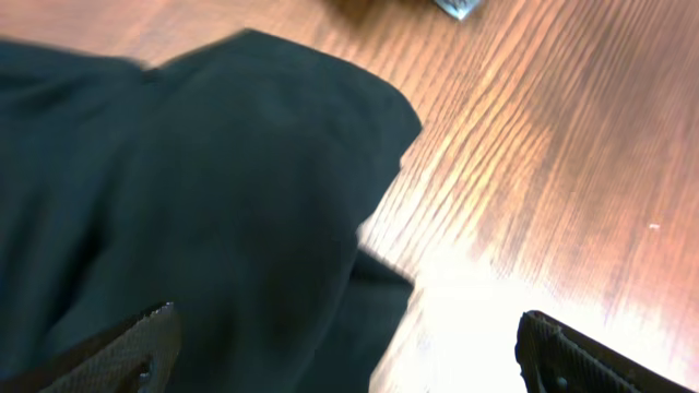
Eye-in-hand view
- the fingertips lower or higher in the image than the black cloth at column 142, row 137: lower
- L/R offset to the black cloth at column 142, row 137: left: 12.8 cm
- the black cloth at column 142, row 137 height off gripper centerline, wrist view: up: 1.0 cm
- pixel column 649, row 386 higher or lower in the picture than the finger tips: lower
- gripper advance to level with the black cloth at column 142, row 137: 14.0 cm
